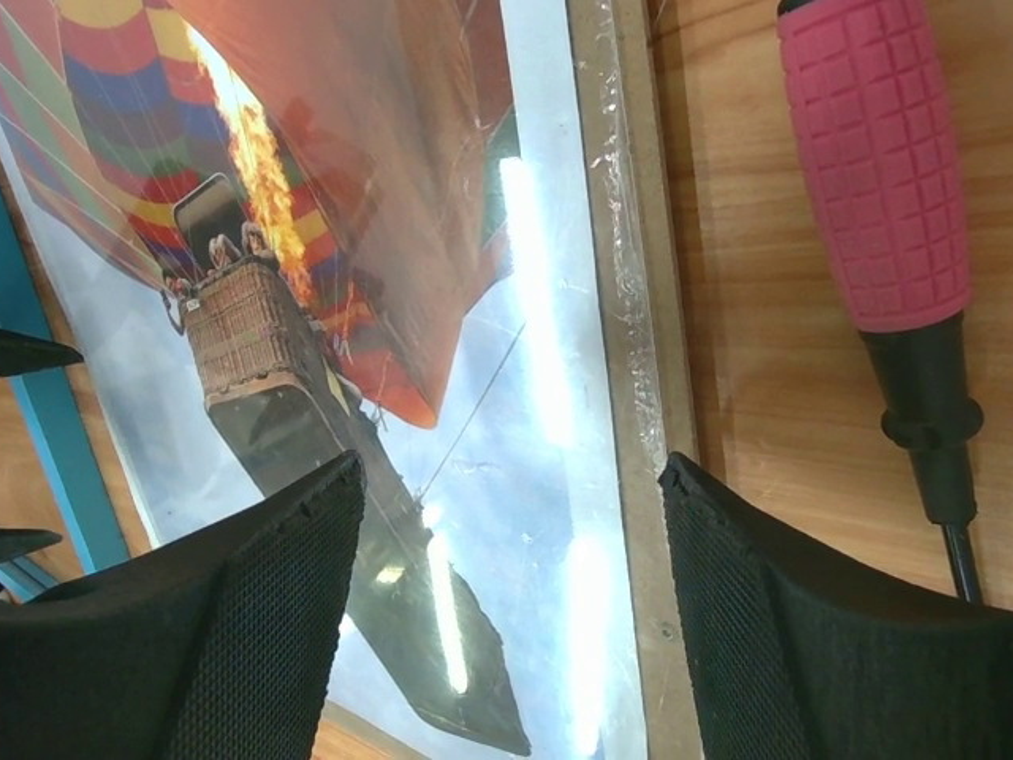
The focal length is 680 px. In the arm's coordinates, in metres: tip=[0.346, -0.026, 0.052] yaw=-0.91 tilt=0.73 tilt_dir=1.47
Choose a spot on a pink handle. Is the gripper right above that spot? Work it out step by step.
Pink handle: pixel (869, 106)
Going straight down, the gripper lands at: (580, 416)
Error right in the image ≈ 0.060 m
Error up in the image ≈ 0.074 m
Image right, in the arm's axes = (cos(yaw), sin(yaw)) = (cos(-0.91), sin(-0.91)) = (0.614, -0.790)
Image up, in the arm's axes = (-sin(yaw), cos(yaw)) = (0.790, 0.614)
Move = error right × image right + error up × image up = 0.060 × (0.614, -0.790) + 0.074 × (0.790, 0.614) = (0.095, -0.002) m
Target = tip + move = (0.346, -0.026) + (0.095, -0.002) = (0.441, -0.028) m
Distance to move = √(0.095² + (-0.002)²) = 0.095 m
Lined up (within 0.02 m)? 0.095 ≥ 0.02, so no
